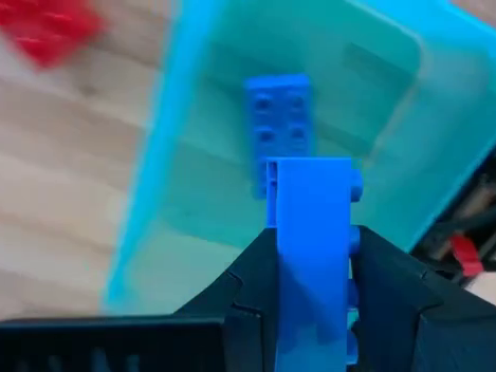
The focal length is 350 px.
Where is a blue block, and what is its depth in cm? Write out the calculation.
Position in the image: (278, 94)
Edges: (252, 137), (313, 133)
Apparent size = √((313 - 252)² + (137 - 133)²) = 61 px
True size ≈ 3.1 cm
Depth = focal length · true size / apparent size = 350 · 3.1 / 61 = 17.8 cm
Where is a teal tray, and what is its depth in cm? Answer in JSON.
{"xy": [422, 78], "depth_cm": 18.6}
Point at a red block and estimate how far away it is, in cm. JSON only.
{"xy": [49, 26], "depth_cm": 14.7}
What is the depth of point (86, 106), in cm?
17.6
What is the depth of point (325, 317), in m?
0.09
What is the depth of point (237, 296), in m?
0.07
